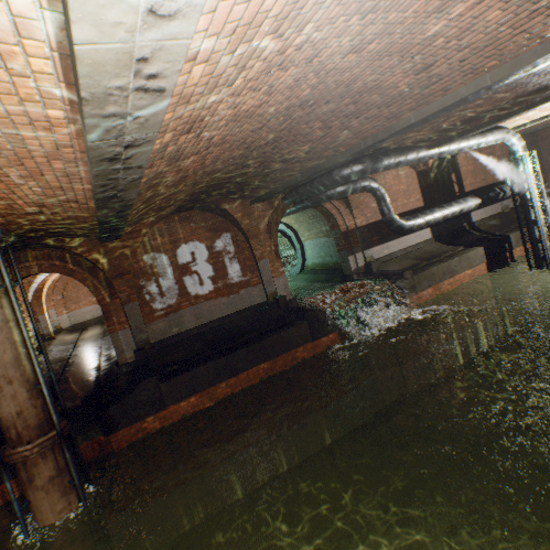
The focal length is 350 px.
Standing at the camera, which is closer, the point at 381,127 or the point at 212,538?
the point at 381,127

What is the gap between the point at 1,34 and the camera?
5.14 feet

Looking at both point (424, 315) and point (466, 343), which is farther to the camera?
point (466, 343)

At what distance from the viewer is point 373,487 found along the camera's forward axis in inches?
435

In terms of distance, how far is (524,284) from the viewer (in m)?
17.2

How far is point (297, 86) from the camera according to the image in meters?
4.03

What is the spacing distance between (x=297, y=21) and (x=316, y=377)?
437 inches

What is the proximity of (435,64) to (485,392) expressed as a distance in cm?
1331

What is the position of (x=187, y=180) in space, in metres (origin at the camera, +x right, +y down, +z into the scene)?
(-1.79, -1.95, 7.05)

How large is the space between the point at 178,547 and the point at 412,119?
12.0 meters

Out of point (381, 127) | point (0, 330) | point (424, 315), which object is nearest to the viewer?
point (381, 127)

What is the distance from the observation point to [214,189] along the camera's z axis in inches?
373

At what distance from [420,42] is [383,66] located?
1.59 feet

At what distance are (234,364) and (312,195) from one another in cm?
637

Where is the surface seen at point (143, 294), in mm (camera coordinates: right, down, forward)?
(-4500, 660, 11842)

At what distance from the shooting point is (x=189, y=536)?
10071 millimetres

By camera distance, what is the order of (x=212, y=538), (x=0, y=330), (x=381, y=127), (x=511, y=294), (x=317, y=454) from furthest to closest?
(x=511, y=294) > (x=317, y=454) > (x=212, y=538) > (x=0, y=330) > (x=381, y=127)

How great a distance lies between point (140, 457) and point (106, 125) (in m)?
9.80

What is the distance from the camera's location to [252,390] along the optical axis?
1116 centimetres

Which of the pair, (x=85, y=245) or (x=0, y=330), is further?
(x=85, y=245)

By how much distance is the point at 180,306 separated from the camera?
12.4 meters

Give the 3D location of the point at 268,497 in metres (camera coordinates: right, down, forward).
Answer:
(-0.24, 6.74, 11.01)
